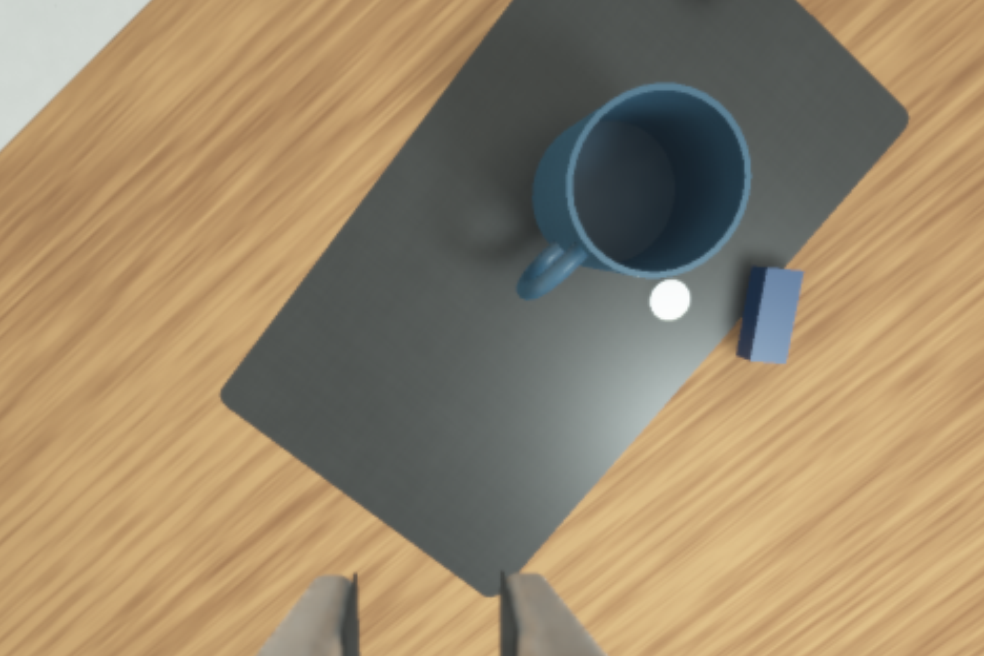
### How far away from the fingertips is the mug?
42.3 cm.

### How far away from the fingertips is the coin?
42.4 cm.

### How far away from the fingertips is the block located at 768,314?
42.9 cm.

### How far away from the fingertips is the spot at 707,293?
43.6 cm.

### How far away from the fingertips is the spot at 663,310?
42.3 cm.

